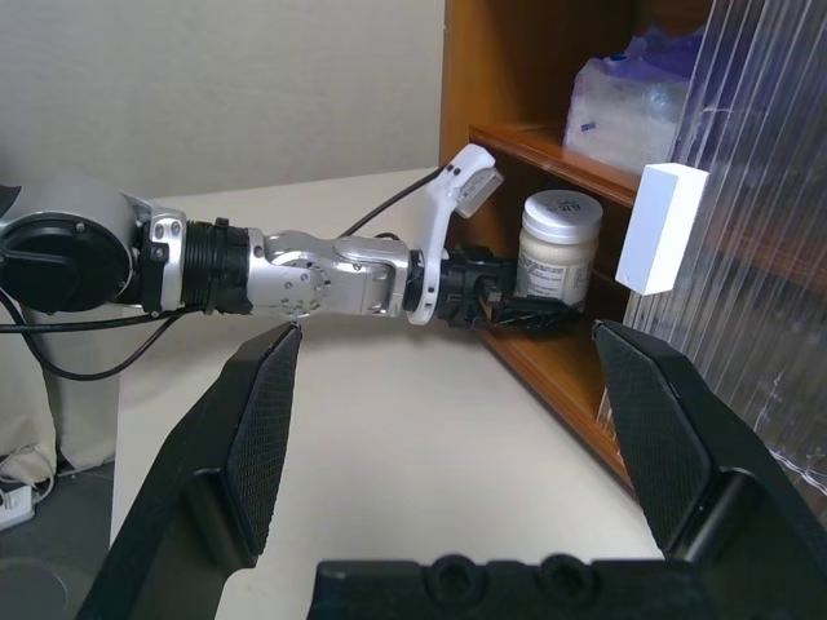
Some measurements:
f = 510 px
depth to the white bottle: 34.1 cm
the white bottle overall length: 7.9 cm
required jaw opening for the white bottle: 5.2 cm
